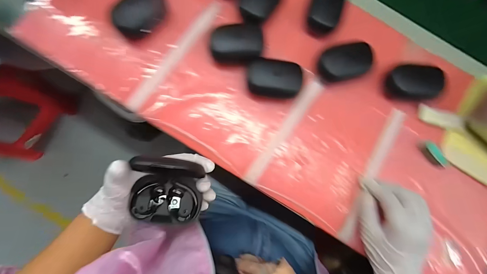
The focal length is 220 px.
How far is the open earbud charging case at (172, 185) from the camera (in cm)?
26.8
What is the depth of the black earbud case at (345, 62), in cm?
33.6
